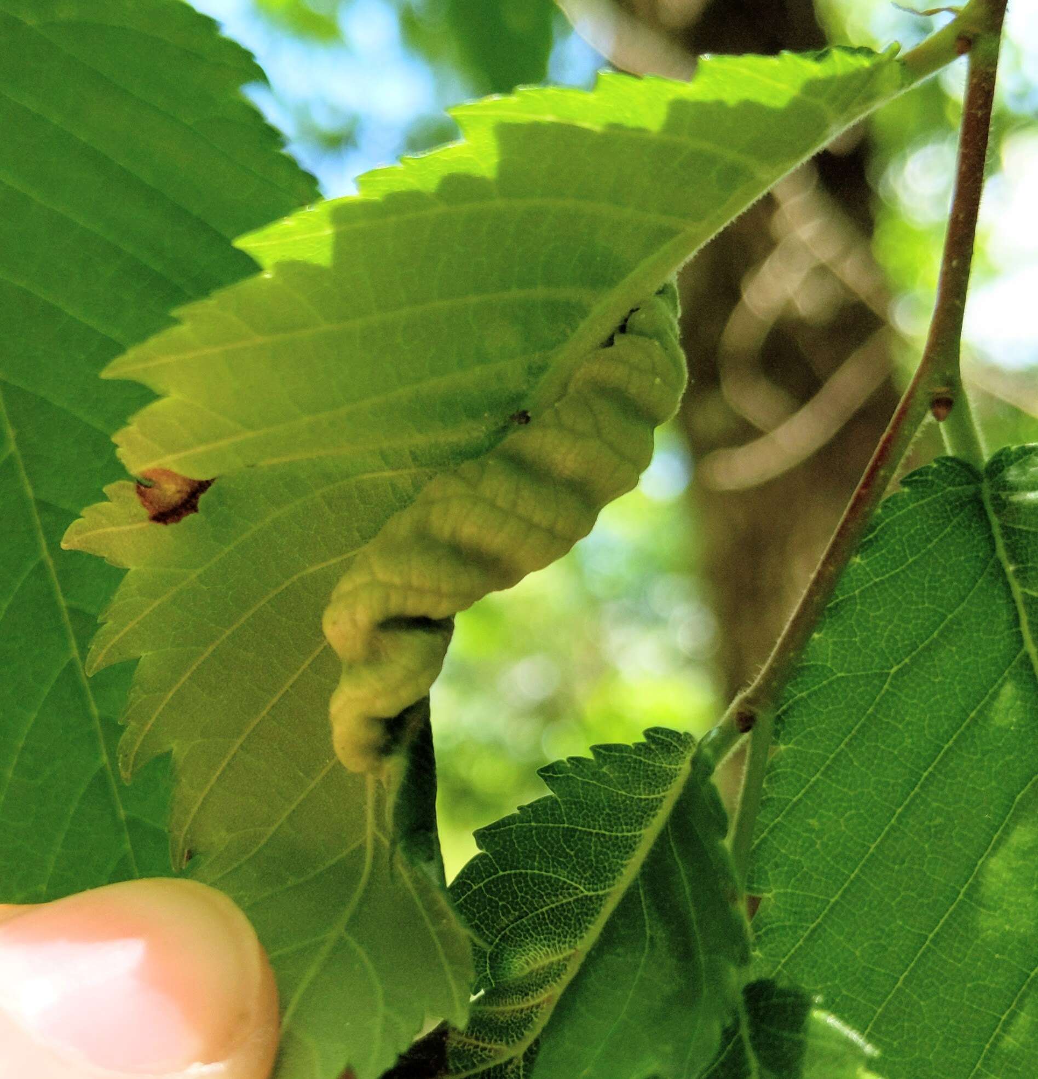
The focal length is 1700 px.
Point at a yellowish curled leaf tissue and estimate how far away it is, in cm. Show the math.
Position in the image: (492, 530)
Edges: (333, 737), (674, 288)
Apparent span = √((674 − 333)² + (737 − 288)²) = 564 px
Real span ≈ 4.2 cm
Distance from the camera = focal length × real span / apparent span = 1700 × 4.2 / 564 = 12.7 cm
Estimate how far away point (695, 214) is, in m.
0.131
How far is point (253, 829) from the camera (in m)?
0.139
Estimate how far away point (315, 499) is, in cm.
13.6
